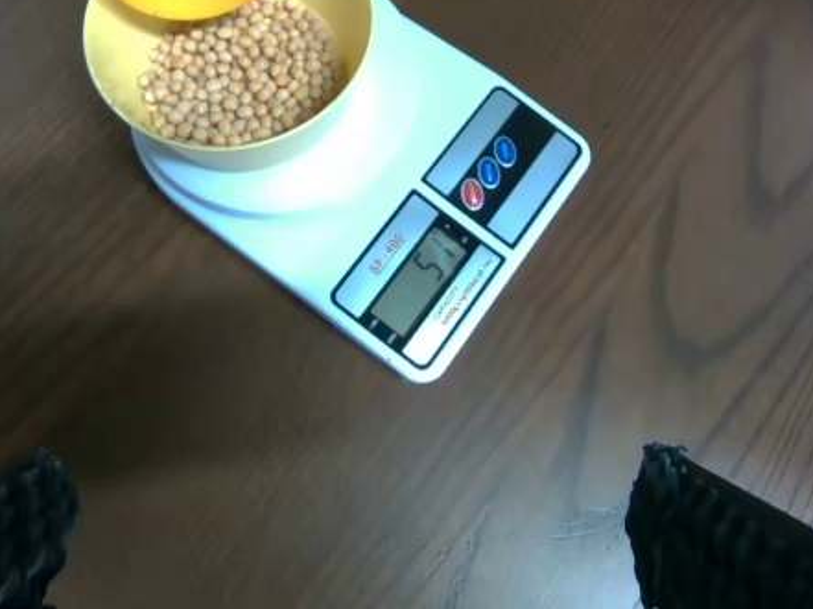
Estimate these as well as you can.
if the hand moves 0.12 meters straight ahead, does it still fall short of the scale seen at (406, 130)
yes
In this wrist-cam shot, is the scale seen at (406, 130) on the left or the right side of the fingers? Tell me briefly.
Right!
how much up/down does the arm need to go, in the gripper's own frame, to face the scale seen at (406, 130) straight on
Answer in a sentence.
Offset is 0.008 meters up.
